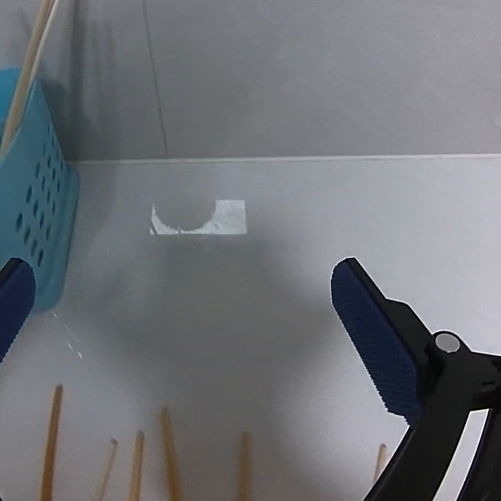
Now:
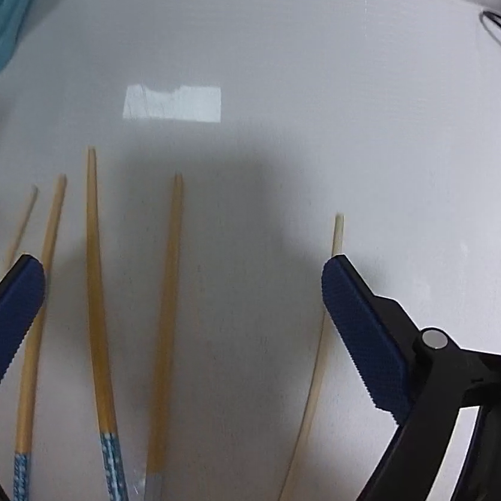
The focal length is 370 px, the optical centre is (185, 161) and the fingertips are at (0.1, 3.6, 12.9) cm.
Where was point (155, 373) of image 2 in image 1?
out of view
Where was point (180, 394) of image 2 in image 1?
out of view
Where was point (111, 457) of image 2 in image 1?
out of view
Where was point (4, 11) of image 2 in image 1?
[52, 242]
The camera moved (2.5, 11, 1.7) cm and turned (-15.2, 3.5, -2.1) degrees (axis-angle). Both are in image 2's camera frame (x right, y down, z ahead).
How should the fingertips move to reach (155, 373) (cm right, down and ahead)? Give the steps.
Match in image 1: out of view, so can't triangulate
Estimated depth ≈ 15.7 cm
Right of the camera ≈ -1.5 cm
Down from the camera ≈ 10.2 cm
From the fingertips = (right, down, depth) − fingertips = (-1.5, 10.2, 15.7) − (0.1, 3.6, 12.9) = (-1.6, 6.6, 2.8) cm
Between the fingers? no
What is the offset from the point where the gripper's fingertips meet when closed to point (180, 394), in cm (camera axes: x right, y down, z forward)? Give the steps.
Match in image 1: out of view, so can't triangulate
Estimated depth ≈ 15.2 cm
Right of the camera ≈ -0.3 cm
Down from the camera ≈ 11.2 cm
From the fingertips = (right, down, depth) − fingertips = (-0.3, 11.2, 15.2) − (0.1, 3.6, 12.9) = (-0.4, 7.6, 2.3) cm
Between the fingers? no
